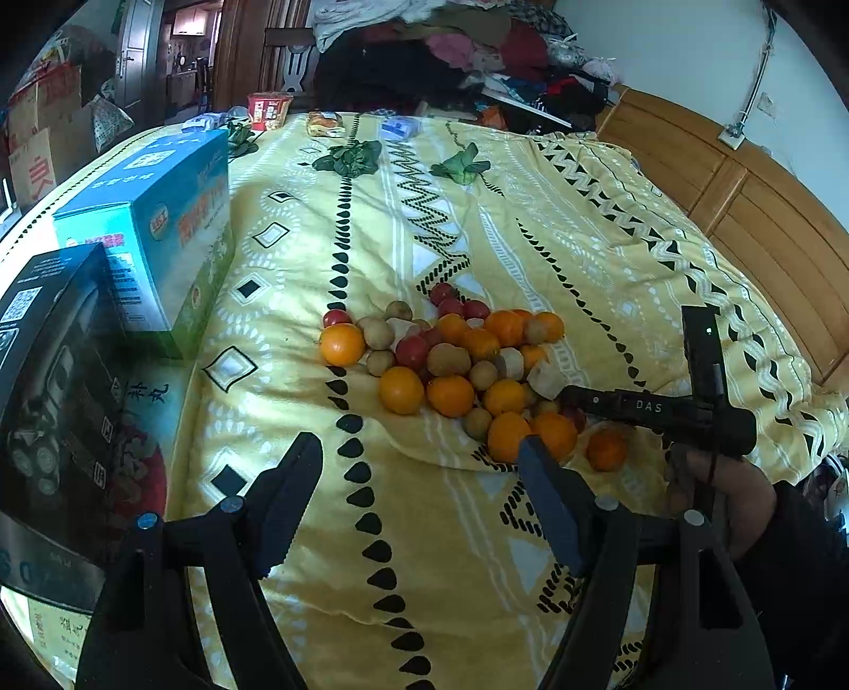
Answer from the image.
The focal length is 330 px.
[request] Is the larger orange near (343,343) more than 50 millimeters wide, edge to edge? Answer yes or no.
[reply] no
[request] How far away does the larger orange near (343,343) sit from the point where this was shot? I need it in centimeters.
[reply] 25.1 centimeters
